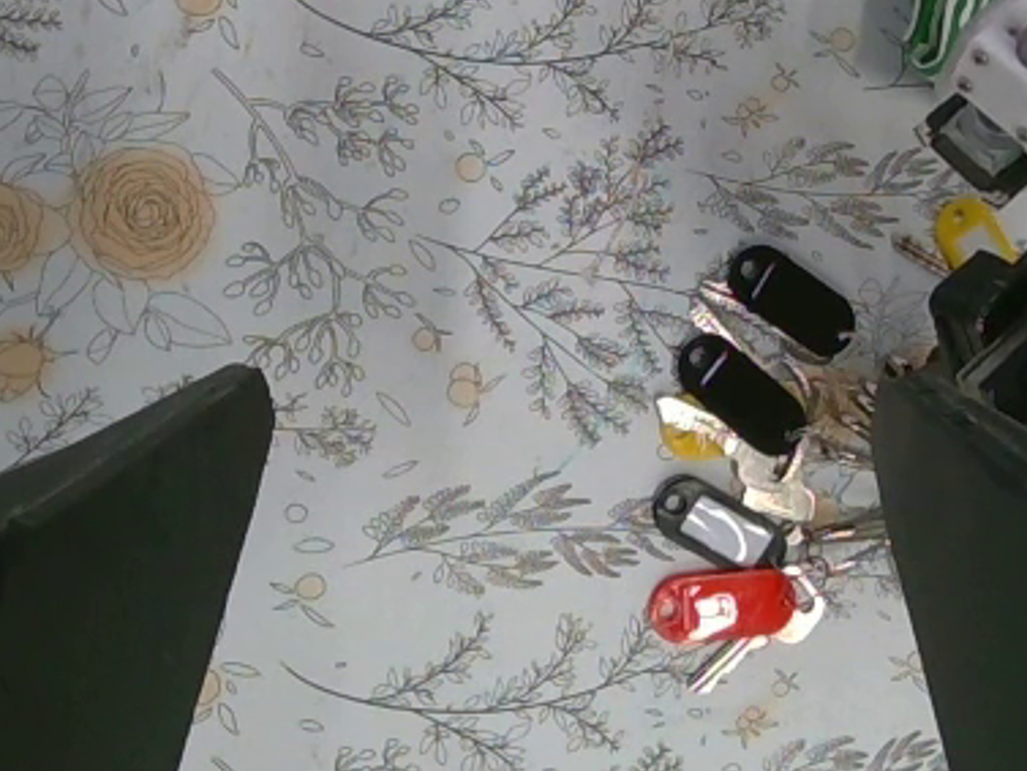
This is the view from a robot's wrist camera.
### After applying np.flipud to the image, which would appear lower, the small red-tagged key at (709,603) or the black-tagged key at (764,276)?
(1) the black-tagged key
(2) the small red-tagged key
(1)

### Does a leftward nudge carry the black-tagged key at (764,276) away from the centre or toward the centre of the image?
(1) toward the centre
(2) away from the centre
(1)

